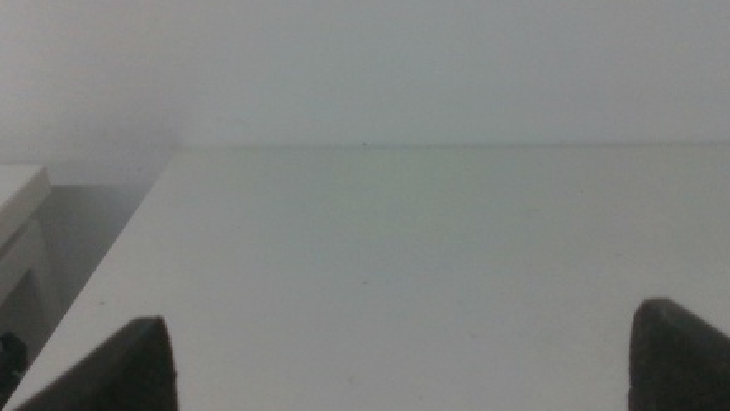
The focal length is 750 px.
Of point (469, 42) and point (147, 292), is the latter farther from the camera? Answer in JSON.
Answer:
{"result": false}
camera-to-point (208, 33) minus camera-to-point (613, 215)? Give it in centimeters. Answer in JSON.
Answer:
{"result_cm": 9.2}
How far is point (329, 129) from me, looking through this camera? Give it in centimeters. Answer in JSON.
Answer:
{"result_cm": 66.5}
